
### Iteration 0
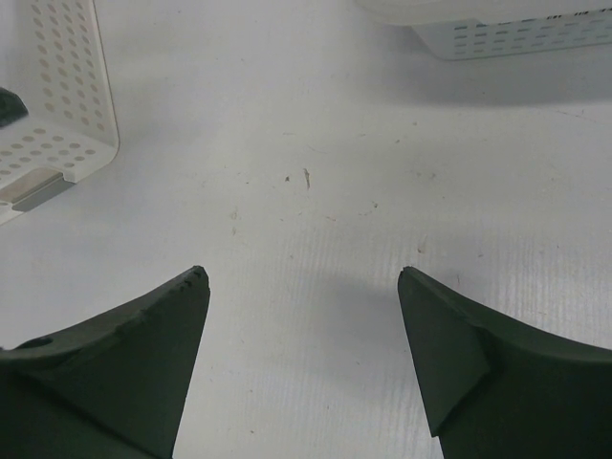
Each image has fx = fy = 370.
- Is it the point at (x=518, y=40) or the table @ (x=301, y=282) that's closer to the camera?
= point at (x=518, y=40)
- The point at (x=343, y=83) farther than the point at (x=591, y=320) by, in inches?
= 2.9

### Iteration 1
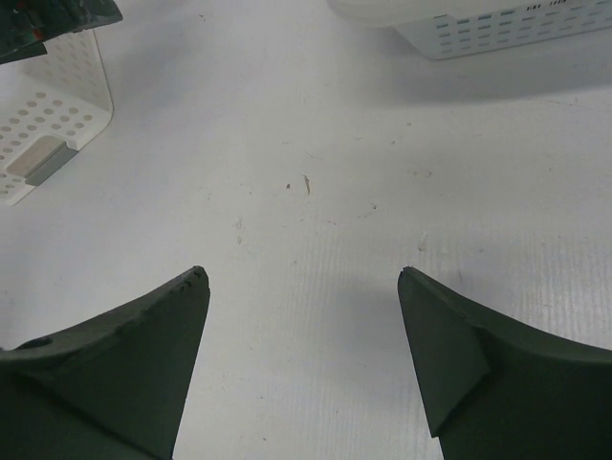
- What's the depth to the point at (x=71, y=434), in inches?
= 2.6
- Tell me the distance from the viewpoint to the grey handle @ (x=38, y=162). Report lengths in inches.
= 16.2
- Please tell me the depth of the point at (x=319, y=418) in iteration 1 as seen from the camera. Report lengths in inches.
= 10.1

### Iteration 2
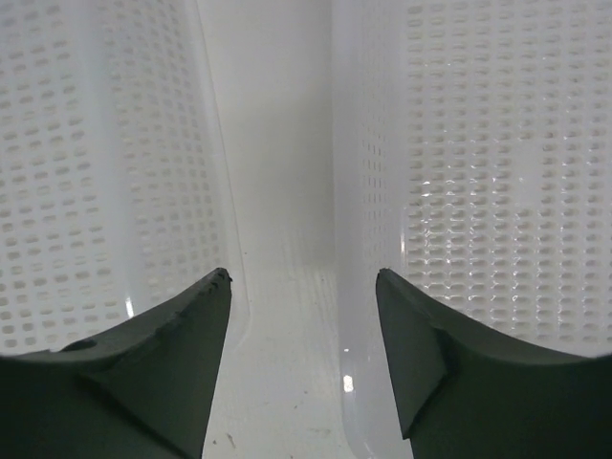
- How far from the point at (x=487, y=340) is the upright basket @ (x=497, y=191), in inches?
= 9.3
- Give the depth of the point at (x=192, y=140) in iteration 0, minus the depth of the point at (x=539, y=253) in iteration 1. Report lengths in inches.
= 4.4
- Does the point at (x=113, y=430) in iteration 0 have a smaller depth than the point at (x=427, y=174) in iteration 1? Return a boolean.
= true
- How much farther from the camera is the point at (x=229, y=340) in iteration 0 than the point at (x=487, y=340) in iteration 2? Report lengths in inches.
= 8.3
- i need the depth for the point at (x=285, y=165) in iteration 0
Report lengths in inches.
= 11.4
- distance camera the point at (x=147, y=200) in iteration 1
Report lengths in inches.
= 14.1
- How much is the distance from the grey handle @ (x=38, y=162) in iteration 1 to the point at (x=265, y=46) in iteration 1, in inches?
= 11.4
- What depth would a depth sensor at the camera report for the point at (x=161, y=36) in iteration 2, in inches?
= 10.9
